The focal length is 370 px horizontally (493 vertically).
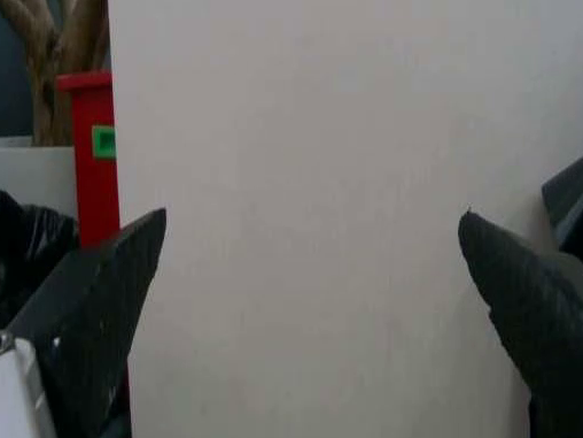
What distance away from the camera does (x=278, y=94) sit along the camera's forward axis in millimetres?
416

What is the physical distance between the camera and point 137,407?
0.496m

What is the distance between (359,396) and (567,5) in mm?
380

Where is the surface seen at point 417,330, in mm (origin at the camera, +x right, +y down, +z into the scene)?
(145, 97, 431)

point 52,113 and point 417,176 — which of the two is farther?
point 52,113

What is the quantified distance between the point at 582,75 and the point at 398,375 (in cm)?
30.4

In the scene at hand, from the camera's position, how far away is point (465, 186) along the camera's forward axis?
0.405 meters

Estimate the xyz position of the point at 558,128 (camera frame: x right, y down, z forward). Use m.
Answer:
(0.275, -0.070, 0.387)

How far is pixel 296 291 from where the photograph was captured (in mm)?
444

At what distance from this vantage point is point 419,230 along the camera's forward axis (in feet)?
1.368

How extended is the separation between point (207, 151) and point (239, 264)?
10.9 centimetres

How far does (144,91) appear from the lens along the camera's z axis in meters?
0.433

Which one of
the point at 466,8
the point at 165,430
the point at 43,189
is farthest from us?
the point at 43,189

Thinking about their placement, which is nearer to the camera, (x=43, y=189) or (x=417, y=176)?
(x=417, y=176)

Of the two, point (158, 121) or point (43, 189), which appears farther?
point (43, 189)

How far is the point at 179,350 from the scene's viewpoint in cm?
47.4

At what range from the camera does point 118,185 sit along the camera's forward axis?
0.454 metres

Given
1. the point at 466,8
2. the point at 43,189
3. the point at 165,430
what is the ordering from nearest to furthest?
the point at 466,8 → the point at 165,430 → the point at 43,189

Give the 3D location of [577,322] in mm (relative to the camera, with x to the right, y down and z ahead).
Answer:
(60, 16, 78)

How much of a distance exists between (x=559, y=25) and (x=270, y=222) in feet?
1.093

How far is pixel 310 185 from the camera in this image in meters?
0.425

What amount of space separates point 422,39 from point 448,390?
0.975 feet

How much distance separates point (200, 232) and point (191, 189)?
1.62 inches
